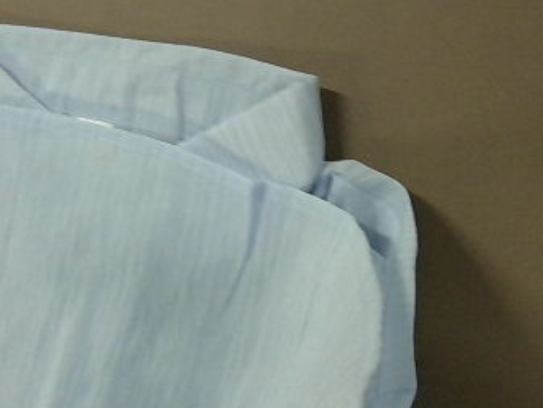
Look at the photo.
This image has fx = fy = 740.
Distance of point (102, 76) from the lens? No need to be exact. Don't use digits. Thirty-five centimetres
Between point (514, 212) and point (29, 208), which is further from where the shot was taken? Point (29, 208)
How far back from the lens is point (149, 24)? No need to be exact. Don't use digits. Thirty-four centimetres
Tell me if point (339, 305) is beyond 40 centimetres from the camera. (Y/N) N
